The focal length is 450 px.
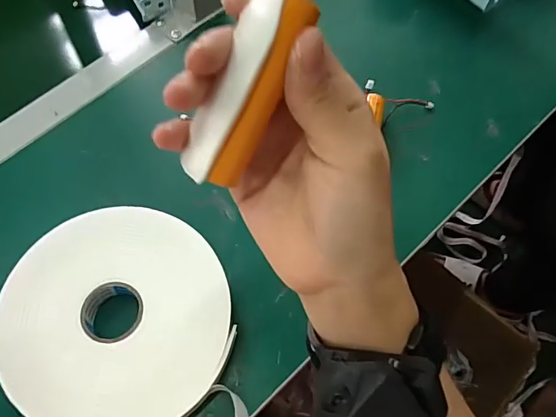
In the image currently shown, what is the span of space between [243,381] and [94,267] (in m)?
0.131

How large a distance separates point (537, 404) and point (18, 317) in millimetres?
1024

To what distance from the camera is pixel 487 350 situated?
0.736 m

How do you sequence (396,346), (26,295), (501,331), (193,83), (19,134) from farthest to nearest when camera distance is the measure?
(501,331)
(19,134)
(26,295)
(396,346)
(193,83)

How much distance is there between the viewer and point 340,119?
0.567 ft

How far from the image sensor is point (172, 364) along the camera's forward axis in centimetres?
28.1

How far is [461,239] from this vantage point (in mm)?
1167

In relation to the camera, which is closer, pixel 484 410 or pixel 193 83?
pixel 193 83

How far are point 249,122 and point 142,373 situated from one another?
0.632 ft

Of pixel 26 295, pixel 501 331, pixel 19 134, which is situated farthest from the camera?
pixel 501 331

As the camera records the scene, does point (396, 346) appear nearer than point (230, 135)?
No

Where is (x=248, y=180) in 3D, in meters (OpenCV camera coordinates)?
(-0.014, -0.012, 0.202)

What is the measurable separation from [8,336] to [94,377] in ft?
0.214

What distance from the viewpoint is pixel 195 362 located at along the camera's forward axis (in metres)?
0.282

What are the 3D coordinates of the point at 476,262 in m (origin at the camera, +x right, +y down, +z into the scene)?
(0.479, 0.135, 1.134)

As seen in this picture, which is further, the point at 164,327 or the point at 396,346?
the point at 164,327

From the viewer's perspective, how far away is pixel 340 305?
198 mm

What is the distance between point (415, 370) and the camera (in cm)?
18.1

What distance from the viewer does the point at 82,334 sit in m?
0.282

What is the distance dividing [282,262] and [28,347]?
0.193 metres

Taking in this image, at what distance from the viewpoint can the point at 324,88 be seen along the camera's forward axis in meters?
0.174

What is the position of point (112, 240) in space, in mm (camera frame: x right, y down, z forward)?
(-119, 23, 311)

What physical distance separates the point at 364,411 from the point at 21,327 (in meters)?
0.236
